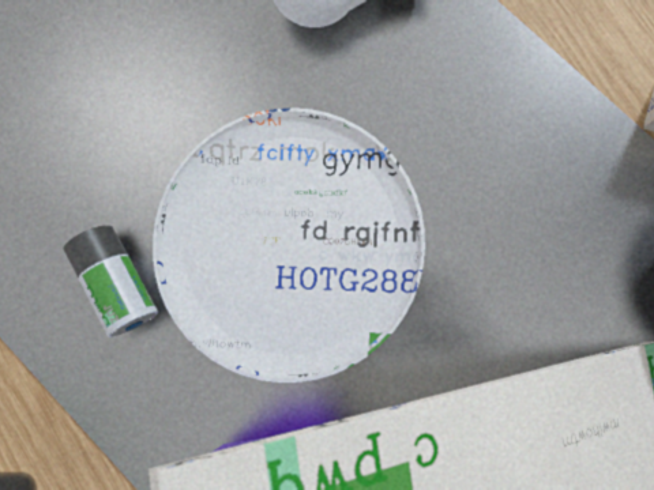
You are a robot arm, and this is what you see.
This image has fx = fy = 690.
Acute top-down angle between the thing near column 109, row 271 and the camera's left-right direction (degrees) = 60 degrees
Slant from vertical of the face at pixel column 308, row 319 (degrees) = 90 degrees
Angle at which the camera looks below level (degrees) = 81 degrees
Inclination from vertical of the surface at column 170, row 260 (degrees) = 59 degrees
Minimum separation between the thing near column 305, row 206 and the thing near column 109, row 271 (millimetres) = 5 mm
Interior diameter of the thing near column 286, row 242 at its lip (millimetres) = 132 mm
